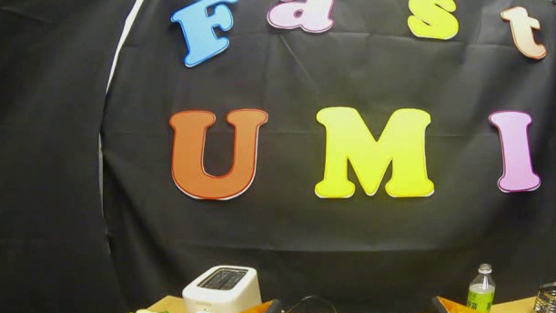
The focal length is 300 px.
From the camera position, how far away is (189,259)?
825mm

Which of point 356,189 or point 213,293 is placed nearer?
point 213,293

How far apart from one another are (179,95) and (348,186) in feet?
2.049

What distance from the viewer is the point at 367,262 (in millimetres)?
740

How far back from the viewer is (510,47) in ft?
2.430

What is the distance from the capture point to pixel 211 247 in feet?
2.705

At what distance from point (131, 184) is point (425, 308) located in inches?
40.14

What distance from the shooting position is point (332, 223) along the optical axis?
0.786 m

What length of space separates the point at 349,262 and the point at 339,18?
0.891 m

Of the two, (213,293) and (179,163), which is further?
(179,163)

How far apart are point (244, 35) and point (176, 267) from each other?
33.82 inches

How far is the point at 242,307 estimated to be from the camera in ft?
1.699

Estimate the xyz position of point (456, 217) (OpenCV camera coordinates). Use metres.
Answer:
(0.508, 0.198, 0.707)

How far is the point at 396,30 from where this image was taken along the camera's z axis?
2.776ft

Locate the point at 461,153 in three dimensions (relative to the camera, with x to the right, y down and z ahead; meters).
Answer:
(0.541, -0.020, 0.741)

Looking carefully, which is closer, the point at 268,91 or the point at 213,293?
the point at 213,293

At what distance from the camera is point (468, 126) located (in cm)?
75.0

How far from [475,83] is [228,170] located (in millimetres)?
842

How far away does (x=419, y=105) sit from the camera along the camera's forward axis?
80.2 centimetres

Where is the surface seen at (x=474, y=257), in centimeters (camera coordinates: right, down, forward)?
(57.1, 34.3, 67.2)

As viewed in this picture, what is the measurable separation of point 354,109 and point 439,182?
1.169 feet
